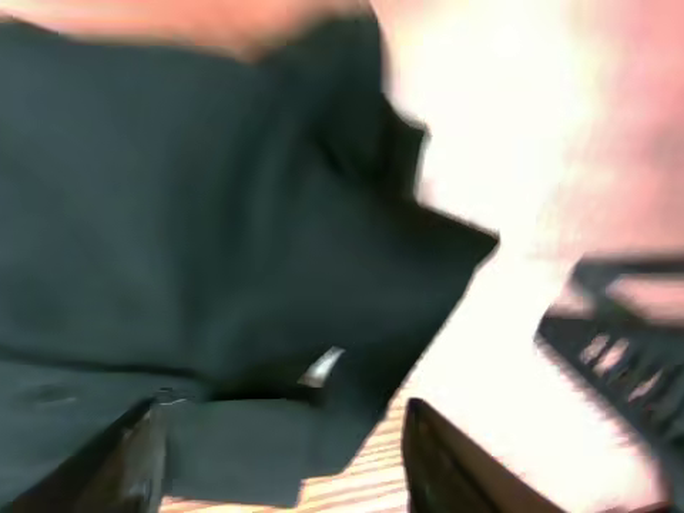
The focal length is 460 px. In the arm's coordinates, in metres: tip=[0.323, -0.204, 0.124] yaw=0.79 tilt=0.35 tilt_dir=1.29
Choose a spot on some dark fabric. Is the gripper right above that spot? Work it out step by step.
Dark fabric: pixel (183, 235)
Going straight down, the gripper lands at: (199, 249)
Gap right in the picture ≈ -0.007 m
Gap up in the picture ≈ 0.007 m
Picture right, in the arm's axes = (cos(yaw), sin(yaw)) = (cos(0.79), sin(0.79)) = (0.704, 0.710)
Picture up, in the arm's axes = (-sin(yaw), cos(yaw)) = (-0.710, 0.704)
Move = gap right · picture right + gap up · picture up = -0.007 · (0.704, 0.710) + 0.007 · (-0.710, 0.704) = (-0.010, 0.000) m
Target = tip + move = (0.323, -0.204) + (-0.010, 0.000) = (0.313, -0.204) m
Length of the move = √((-0.010)² + 0.000²) = 0.010 m
Lined up (within 0.02 m)? 0.010 < 0.02, so yes
